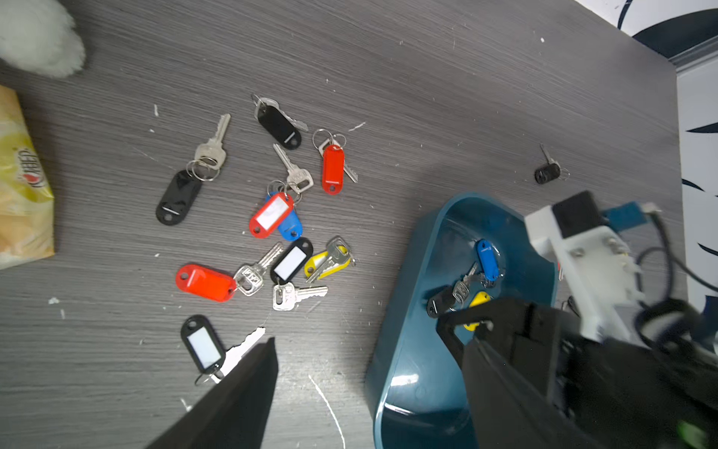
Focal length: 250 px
Measuring distance in pixels from the image's bottom edge, which of the red-tagged key at pixel x=200, y=281 or the red tag at pixel x=278, y=208 is farther?
the red tag

Relative to the red tag at pixel x=278, y=208, is a rightward gripper move in the camera view a move toward or away from it?
away from

